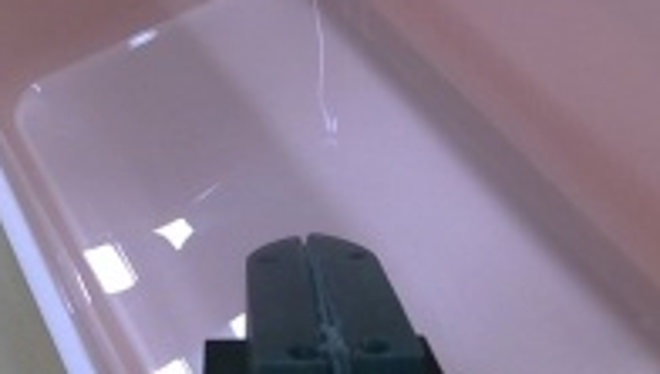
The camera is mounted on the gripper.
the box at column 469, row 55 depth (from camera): 269 mm
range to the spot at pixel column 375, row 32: 288 mm
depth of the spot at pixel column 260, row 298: 93 mm
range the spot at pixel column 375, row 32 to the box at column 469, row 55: 39 mm
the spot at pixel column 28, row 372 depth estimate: 209 mm
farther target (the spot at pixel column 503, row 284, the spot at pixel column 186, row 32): The spot at pixel column 186, row 32
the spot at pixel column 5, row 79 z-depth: 259 mm
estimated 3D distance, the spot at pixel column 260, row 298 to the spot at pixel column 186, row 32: 212 mm
